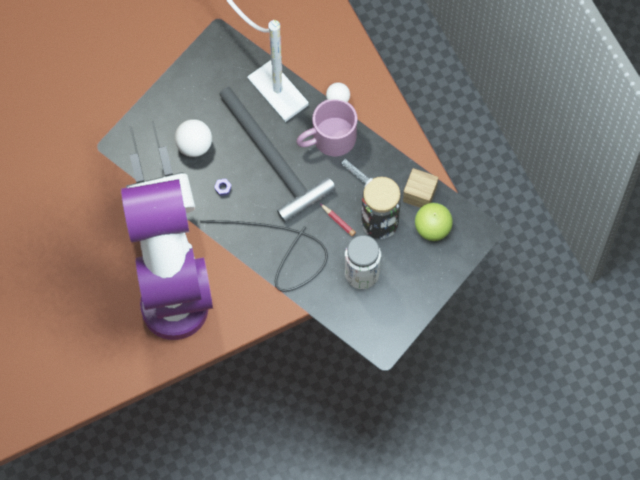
Input: From where the camera is, is the block seen at (420, 188) the more distant one compared to the spot at pixel (274, 358)? Write 1 for yes and 0 for no.
Output: 0
Input: What's the depth of the jar seen at (362, 262) in this frame? A rough figure will do. Use a full sentence.
Output: The estimated depth of the jar seen at (362, 262) from the camera is 337 cm.
Input: Out of the spot at pixel (507, 295) and the spot at pixel (85, 345), which one is the farther away? Use a full sentence.
Output: Seen from the camera, of the spot at pixel (507, 295) and the spot at pixel (85, 345) the further one is the spot at pixel (507, 295).
Input: What's the distance to the spot at pixel (166, 113) from the camera position? A rough figure will do. Use a full sentence.
Output: From where the picture was taken, the spot at pixel (166, 113) is about 361 cm away.
Input: depth of the spot at pixel (158, 345)
A rough figure will do. Use a full sentence.
Output: The camera is separated from the spot at pixel (158, 345) by 345 cm.
